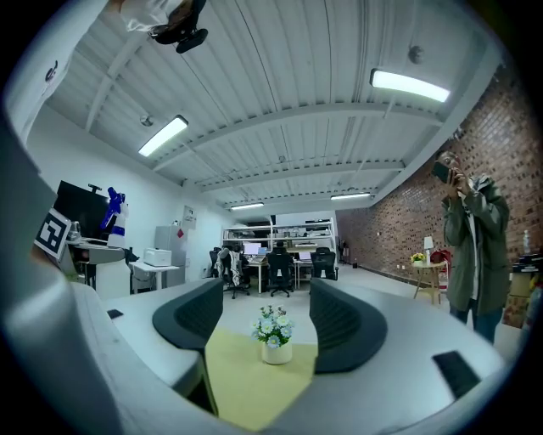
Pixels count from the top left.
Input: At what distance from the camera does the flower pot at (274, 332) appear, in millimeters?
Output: 289
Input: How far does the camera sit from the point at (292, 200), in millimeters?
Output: 4180
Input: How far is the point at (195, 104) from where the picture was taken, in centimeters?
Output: 127.5
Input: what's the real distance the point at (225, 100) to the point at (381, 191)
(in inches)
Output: 173.1
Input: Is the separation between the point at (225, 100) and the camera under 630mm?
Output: no
